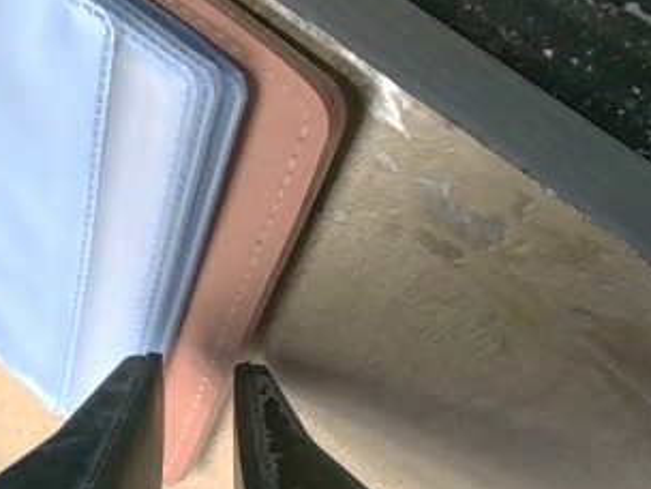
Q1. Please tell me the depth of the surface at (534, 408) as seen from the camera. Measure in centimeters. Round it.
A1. around 12 centimeters

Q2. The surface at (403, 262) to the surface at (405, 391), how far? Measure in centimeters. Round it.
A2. around 2 centimeters

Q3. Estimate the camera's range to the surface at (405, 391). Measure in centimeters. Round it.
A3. around 14 centimeters

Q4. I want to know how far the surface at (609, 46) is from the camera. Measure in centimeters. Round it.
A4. around 10 centimeters

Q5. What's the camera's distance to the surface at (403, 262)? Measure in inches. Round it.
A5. around 5 inches

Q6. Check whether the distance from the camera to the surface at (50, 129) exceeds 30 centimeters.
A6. no

